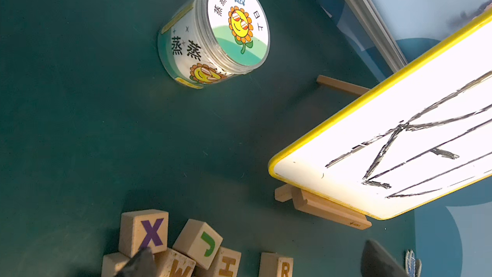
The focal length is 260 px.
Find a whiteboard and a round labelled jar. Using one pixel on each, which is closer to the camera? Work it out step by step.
Whiteboard: at (467, 114), depth ≈ 26.8 cm
Round labelled jar: at (213, 39), depth ≈ 21.5 cm
Depths: 21.5 < 26.8
Closer to the camera: round labelled jar
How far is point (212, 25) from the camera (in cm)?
21.3
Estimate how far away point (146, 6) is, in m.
0.266
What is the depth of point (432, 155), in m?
0.323
